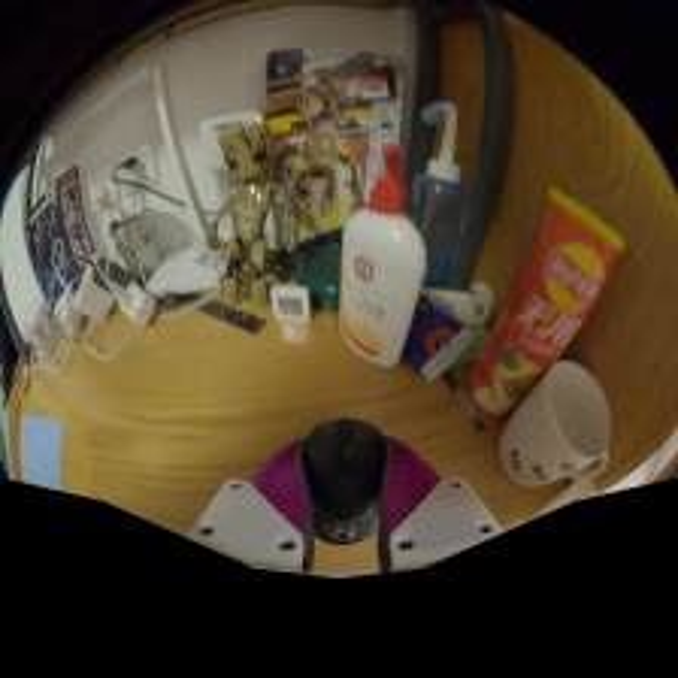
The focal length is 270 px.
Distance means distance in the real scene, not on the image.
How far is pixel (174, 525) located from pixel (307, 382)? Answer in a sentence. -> That's roughly 19.6 cm.
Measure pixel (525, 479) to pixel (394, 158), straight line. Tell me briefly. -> Roughly 27.5 cm in a straight line.
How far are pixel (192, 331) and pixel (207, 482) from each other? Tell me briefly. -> Looks like 19.3 cm.
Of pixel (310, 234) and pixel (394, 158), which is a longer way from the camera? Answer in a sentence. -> The more distant is pixel (310, 234).
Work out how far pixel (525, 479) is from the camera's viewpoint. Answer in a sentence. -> Pixel (525, 479) sits about 16.2 cm away.
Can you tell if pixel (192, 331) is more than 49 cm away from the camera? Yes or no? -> No
